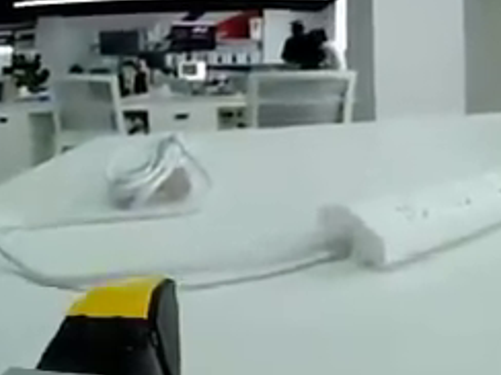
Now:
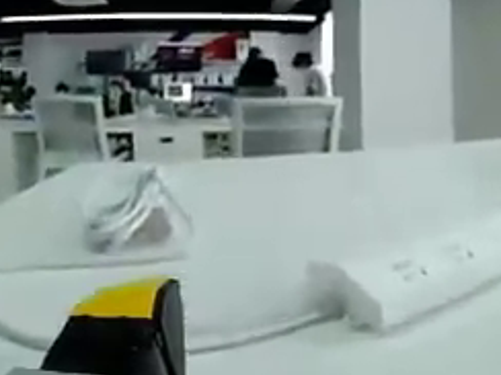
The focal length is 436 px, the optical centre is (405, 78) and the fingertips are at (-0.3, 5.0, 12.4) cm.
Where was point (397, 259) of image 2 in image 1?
[401, 203]
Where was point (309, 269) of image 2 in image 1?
[320, 216]
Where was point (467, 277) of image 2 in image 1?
[467, 222]
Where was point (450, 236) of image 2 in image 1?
[452, 187]
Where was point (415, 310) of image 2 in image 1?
[417, 249]
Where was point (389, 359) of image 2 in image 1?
[391, 298]
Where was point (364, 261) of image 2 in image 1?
[369, 201]
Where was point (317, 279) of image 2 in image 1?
[328, 227]
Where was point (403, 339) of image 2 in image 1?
[405, 275]
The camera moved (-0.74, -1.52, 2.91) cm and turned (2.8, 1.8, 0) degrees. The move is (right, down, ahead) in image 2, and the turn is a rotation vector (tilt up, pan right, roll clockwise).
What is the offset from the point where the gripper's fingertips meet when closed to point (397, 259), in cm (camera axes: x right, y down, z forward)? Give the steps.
Match in image 1: (401, 203)
Lens distortion: too large to triangulate
Depth by eye ≈ 28.6 cm
Right of the camera ≈ -0.5 cm
Down from the camera ≈ 12.6 cm
From the fingertips = (right, down, depth) - fingertips = (-0.5, 12.6, 28.6) - (-0.3, 5.0, 12.4) = (-0.2, 7.6, 16.2) cm
Would the fingertips close on that exact spot? no
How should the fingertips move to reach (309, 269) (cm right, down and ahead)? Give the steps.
Match in image 1: (320, 216)
Lens distortion: too large to triangulate
Depth by eye ≈ 30.3 cm
Right of the camera ≈ -7.3 cm
Down from the camera ≈ 14.5 cm
From the fingertips = (right, down, depth) - fingertips = (-7.3, 14.5, 30.3) - (-0.3, 5.0, 12.4) = (-7.0, 9.5, 17.9) cm
Would the fingertips close on that exact spot? no
